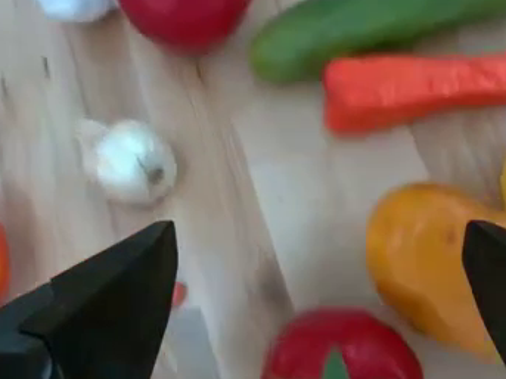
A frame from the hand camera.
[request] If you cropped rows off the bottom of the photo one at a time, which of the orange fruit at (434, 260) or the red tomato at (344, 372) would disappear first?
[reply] the red tomato
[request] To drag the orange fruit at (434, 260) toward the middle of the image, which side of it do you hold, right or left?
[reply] left
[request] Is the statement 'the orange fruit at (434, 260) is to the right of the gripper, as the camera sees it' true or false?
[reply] true
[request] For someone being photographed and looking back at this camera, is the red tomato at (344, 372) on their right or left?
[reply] left
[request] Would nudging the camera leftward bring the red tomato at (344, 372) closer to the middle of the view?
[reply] no
